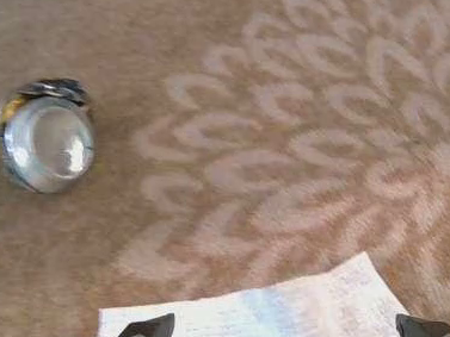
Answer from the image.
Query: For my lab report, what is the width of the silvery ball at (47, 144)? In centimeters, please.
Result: approximately 5.9 cm
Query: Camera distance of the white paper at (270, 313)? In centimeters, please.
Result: approximately 27.3 cm
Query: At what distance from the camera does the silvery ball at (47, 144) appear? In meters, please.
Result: approximately 0.304 m
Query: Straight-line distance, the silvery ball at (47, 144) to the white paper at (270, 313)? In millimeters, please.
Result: approximately 181 mm
